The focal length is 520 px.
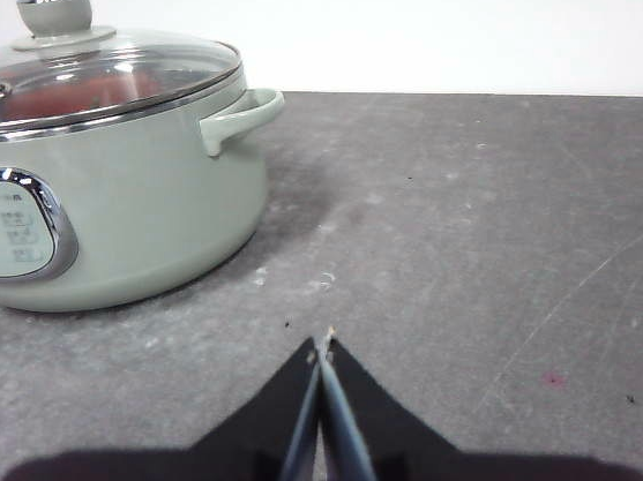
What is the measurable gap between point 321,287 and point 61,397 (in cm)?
17.4

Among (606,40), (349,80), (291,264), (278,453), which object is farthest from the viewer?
(349,80)

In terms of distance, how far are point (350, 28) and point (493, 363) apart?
1.967ft

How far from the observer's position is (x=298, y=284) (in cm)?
37.6

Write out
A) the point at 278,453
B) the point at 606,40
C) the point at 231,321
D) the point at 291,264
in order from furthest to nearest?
the point at 606,40 > the point at 291,264 > the point at 231,321 > the point at 278,453

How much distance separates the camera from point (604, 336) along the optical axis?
30.4 centimetres

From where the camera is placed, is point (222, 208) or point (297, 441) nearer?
point (297, 441)

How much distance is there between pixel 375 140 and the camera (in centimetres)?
61.2

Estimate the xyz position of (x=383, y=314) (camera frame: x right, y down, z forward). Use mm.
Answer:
(41, 48, 338)

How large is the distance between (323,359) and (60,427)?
0.229m

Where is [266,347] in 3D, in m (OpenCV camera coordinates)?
(-0.034, 0.066, 0.320)

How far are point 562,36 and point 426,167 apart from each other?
0.305 metres

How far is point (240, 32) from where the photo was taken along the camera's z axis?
2.687 feet

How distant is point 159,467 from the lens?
55 mm

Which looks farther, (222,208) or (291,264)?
(291,264)

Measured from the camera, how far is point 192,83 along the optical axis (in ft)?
1.094

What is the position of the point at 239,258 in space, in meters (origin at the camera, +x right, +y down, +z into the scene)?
(-0.065, 0.015, 0.412)

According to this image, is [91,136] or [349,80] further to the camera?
[349,80]

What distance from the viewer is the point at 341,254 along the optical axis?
1.329 feet

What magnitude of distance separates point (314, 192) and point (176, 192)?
0.645 feet

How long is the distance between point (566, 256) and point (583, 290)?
3.9 centimetres

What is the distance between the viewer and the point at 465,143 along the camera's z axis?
57.6cm

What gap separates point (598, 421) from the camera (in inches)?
10.03
